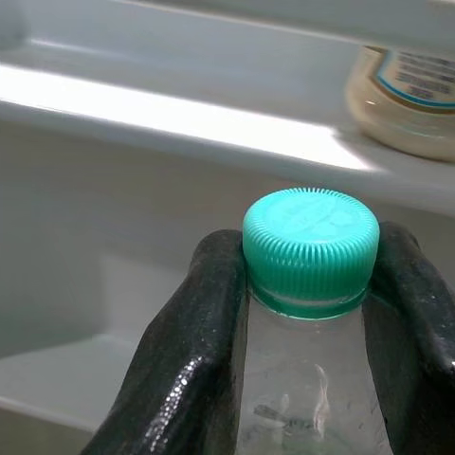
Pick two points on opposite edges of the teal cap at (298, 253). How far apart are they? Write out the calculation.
Physical size: about 2.8 cm
Edges: (244, 253), (376, 253)
Size in pixels = 376 - 244 = 132 px
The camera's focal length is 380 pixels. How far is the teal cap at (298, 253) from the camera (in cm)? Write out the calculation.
Distance from the camera = focal length * physical size / size in pixels = 380 * 2.8 / 132 = 8.1 cm
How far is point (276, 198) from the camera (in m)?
0.093
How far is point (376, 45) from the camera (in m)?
0.092
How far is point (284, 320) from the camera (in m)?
0.085
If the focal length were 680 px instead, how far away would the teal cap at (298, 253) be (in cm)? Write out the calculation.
Distance from the camera = focal length * physical size / size in pixels = 680 * 2.8 / 132 = 14.4 cm
